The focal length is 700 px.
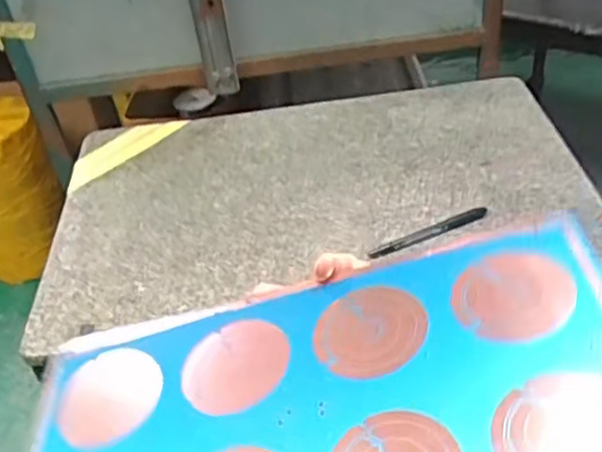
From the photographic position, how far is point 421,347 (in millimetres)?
363

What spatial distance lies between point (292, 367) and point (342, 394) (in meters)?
0.034

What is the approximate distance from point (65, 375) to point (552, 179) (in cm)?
56.7

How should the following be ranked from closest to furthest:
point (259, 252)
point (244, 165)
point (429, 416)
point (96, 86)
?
point (429, 416), point (259, 252), point (244, 165), point (96, 86)

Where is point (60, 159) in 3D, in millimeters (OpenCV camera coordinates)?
(-348, -97, 1027)

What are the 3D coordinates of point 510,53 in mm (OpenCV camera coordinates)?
(521, -428, 1737)

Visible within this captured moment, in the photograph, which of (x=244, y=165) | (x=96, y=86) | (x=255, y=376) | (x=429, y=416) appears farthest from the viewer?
(x=96, y=86)

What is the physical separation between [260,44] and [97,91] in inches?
11.99

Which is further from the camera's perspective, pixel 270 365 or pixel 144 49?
pixel 144 49

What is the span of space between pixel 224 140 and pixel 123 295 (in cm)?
29.0

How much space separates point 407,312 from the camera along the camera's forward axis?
1.253ft

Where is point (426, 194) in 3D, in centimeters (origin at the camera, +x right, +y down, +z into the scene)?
(14.1, -3.5, 78.3)

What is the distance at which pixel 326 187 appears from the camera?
0.814 meters

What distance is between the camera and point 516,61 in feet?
5.912

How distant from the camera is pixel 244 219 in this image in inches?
31.04

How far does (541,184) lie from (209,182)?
38.7 centimetres

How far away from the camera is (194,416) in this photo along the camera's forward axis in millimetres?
379

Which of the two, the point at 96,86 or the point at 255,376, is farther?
the point at 96,86

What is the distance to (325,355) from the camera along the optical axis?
0.379 meters

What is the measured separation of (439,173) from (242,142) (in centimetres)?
26.3

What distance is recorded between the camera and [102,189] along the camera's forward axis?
86.6 centimetres

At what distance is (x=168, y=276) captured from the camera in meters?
0.729

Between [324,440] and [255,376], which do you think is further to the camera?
[255,376]
